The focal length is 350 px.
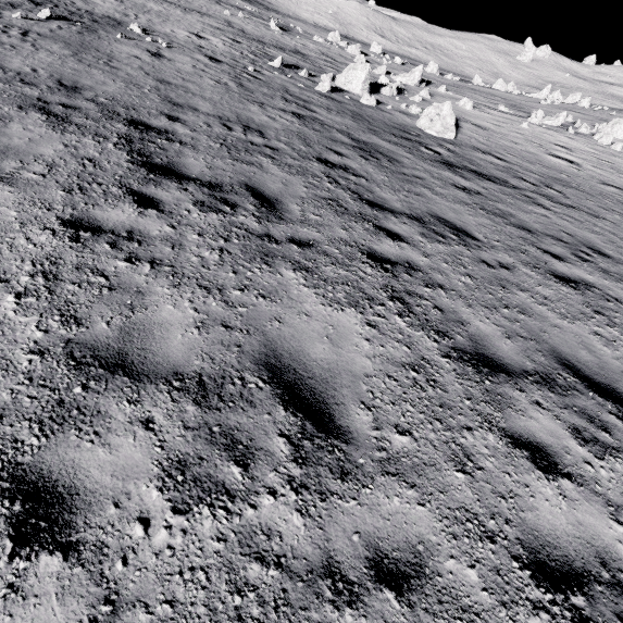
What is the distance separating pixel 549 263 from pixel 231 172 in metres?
6.80

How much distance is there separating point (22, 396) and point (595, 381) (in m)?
6.29

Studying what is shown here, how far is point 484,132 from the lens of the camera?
17.2 m

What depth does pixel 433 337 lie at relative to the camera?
14.5ft

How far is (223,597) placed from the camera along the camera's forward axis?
2.14 m

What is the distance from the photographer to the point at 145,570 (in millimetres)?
2140

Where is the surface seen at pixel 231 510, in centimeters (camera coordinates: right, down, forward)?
(-55, 137, 248)

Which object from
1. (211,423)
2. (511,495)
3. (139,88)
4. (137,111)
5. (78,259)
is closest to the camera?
(211,423)

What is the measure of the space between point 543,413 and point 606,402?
1.17 m

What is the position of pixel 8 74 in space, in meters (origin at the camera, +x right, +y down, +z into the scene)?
(-6.44, -5.06, 7.38)

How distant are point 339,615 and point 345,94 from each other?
62.2 ft

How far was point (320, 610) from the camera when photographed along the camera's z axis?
7.23ft

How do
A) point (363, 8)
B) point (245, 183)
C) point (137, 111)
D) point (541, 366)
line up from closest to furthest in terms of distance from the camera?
point (541, 366)
point (245, 183)
point (137, 111)
point (363, 8)

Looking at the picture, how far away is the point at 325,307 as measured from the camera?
4341mm

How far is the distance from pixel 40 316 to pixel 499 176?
13.1m

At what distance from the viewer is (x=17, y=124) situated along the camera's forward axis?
5836mm

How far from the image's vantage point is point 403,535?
2633 mm

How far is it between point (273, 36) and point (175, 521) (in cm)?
3378

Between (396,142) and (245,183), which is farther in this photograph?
(396,142)

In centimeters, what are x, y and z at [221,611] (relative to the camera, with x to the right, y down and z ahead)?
(-52, 173, 209)

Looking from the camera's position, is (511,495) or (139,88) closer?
(511,495)

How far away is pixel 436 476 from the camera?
9.99 feet

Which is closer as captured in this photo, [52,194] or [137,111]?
[52,194]
